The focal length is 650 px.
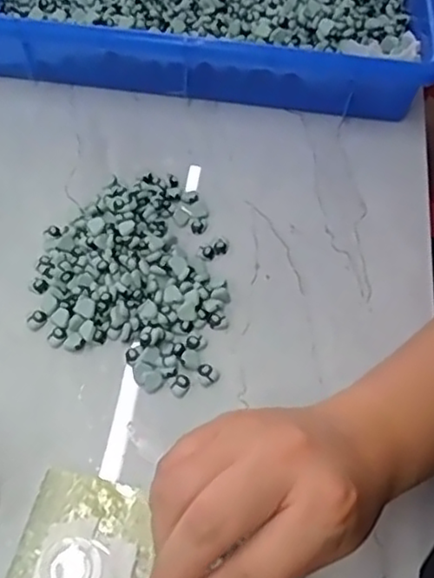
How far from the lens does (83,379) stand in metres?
0.383

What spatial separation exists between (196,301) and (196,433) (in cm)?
14.9

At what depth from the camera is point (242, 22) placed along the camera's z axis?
508 mm

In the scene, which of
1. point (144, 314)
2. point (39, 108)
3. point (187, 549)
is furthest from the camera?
point (39, 108)

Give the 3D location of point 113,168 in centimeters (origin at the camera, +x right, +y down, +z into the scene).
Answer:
(-7.6, -8.9, 47.0)

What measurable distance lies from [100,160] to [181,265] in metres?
0.116

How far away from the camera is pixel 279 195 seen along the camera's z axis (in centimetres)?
46.8

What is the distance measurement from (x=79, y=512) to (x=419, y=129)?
373 millimetres

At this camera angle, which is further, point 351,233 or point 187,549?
point 351,233

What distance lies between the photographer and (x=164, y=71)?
19.28 inches

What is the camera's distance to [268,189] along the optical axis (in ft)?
1.543

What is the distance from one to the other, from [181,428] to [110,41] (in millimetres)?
282

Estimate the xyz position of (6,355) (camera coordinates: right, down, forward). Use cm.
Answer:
(-12.7, 4.0, 38.8)

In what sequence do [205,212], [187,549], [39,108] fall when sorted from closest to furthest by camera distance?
1. [187,549]
2. [205,212]
3. [39,108]

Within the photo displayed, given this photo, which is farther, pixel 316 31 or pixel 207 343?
pixel 316 31

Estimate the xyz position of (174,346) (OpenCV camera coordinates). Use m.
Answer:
(-0.026, 0.035, 0.395)

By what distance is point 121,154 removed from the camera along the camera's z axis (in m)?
0.479

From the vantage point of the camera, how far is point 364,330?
0.411 metres

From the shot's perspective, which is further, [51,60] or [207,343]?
[51,60]

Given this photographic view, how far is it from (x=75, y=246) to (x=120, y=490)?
0.159 m

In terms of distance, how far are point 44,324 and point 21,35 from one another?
8.77 inches

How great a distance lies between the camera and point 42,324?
1.309ft

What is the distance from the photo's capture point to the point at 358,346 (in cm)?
40.4
